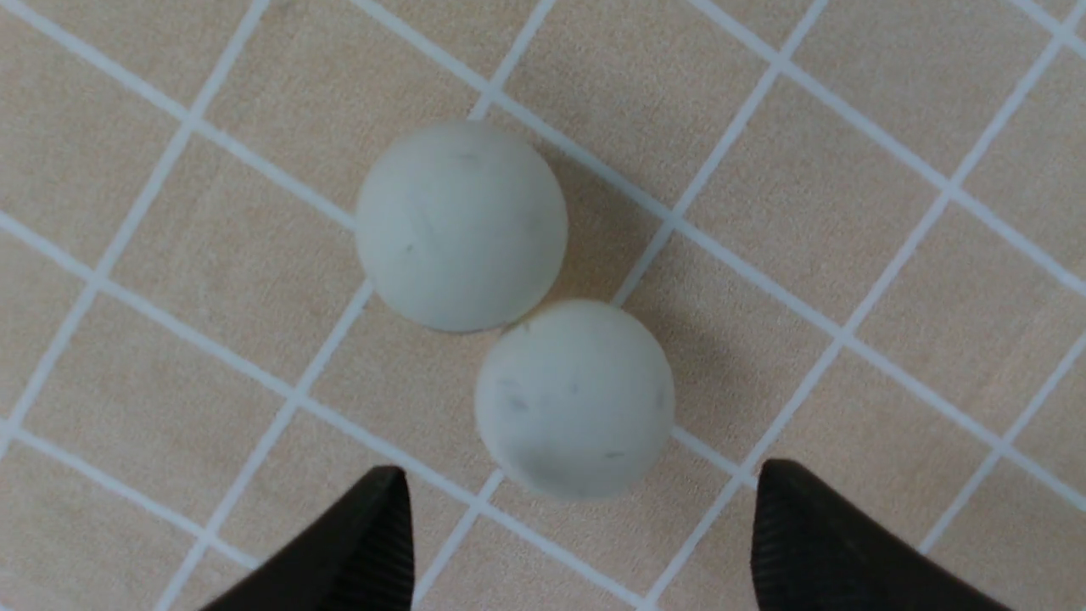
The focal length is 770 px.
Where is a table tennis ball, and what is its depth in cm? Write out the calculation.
Location: (461, 232)
Edge pixels: (357, 244), (565, 208)
Apparent span = √((565 − 357)² + (244 − 208)²) = 211 px
Physical span ≈ 3.7 cm
Depth = focal length × physical span ÷ apparent span = 770 × 3.7 ÷ 211 = 13.5 cm
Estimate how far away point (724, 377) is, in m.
0.177
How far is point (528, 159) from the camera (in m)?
0.136
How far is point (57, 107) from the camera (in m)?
0.157
